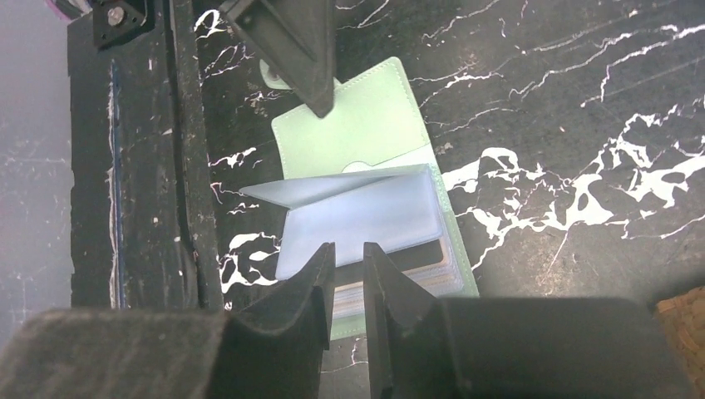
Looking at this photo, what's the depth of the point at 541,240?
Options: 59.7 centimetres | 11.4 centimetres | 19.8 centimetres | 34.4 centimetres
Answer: 19.8 centimetres
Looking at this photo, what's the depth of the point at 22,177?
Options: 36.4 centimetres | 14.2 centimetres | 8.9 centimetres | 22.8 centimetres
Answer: 36.4 centimetres
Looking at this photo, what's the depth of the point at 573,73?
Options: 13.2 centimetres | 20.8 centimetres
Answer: 20.8 centimetres
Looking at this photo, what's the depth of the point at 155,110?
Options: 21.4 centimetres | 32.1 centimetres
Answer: 32.1 centimetres
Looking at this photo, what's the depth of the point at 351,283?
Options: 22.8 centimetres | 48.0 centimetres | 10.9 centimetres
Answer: 22.8 centimetres
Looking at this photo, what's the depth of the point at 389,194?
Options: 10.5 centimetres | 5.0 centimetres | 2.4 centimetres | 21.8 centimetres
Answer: 21.8 centimetres
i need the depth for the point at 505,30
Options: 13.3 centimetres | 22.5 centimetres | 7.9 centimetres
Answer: 22.5 centimetres
